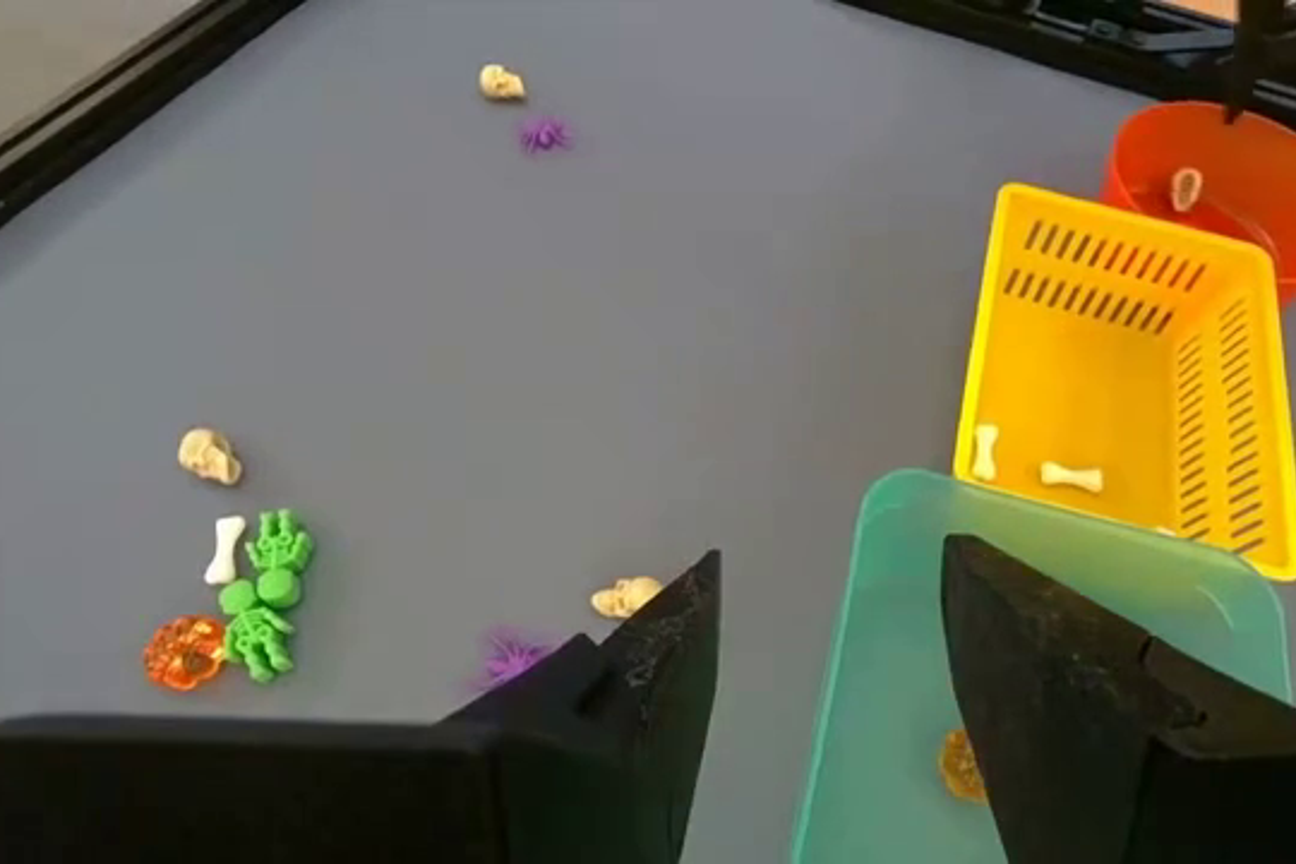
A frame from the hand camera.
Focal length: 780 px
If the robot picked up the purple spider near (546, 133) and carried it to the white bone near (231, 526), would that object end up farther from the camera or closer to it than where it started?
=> Closer
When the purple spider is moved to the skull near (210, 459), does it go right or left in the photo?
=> Left
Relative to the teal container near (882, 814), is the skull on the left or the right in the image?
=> Left
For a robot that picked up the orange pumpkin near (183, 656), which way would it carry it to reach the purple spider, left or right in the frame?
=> Right
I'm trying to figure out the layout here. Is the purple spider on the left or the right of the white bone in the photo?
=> Right
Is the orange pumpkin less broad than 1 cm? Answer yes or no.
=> No
